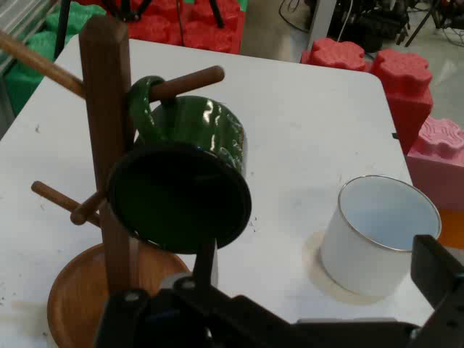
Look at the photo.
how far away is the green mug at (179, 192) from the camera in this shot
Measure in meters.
0.311 m.
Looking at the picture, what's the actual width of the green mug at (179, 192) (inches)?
2.8 in.
